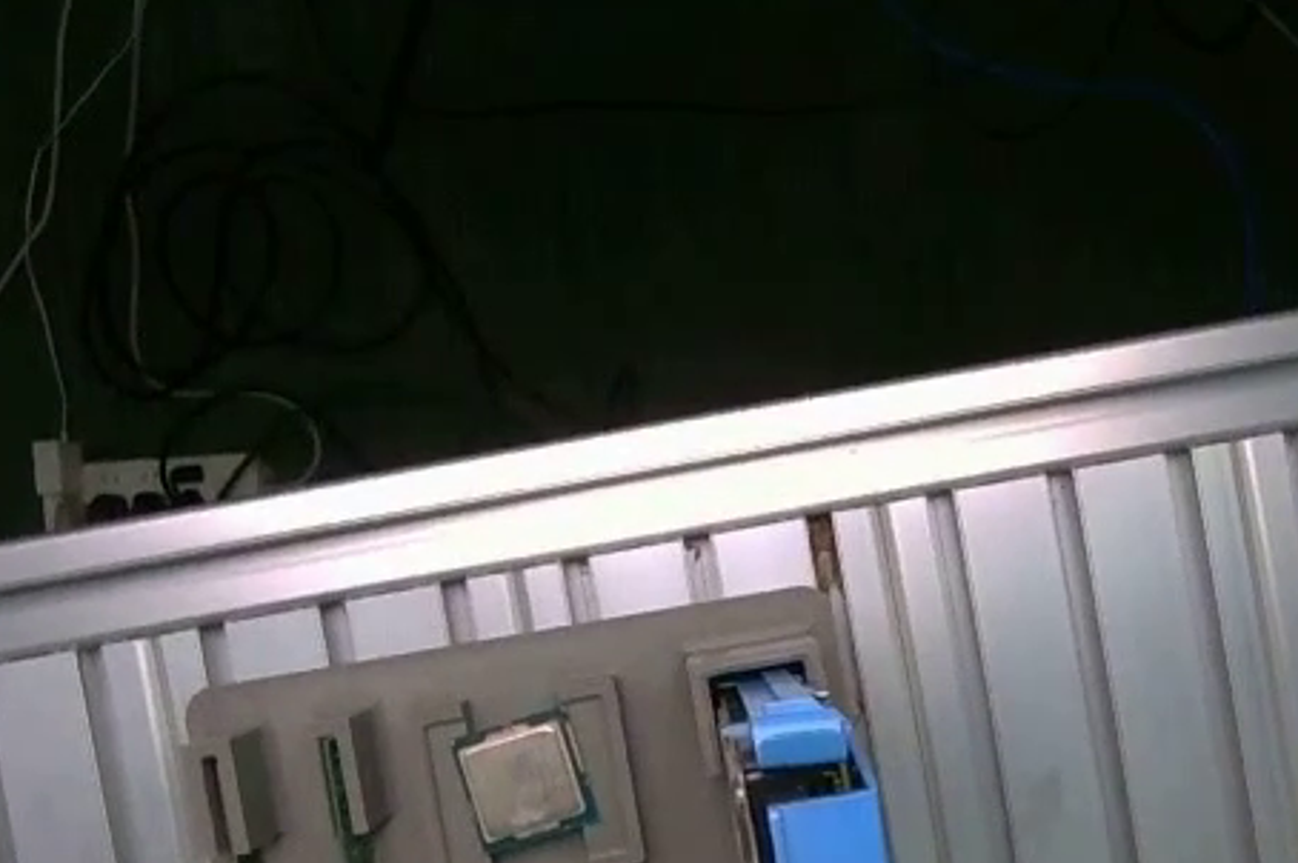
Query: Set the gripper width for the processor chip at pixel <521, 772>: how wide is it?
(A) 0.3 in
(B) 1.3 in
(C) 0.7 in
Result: B
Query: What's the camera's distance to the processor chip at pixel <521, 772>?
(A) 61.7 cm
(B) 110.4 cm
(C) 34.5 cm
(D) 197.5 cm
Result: C
